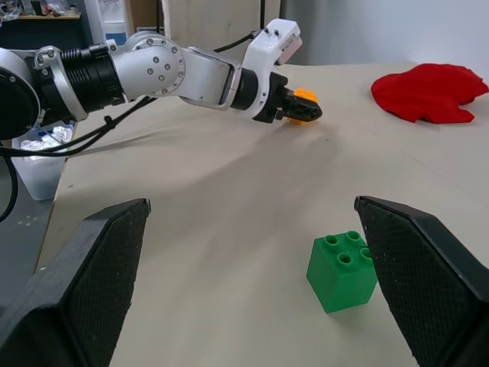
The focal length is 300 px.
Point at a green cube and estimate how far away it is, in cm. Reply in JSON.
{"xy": [344, 271], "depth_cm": 17.4}
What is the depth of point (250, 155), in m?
0.36
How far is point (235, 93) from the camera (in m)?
0.33
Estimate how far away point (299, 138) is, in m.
0.40
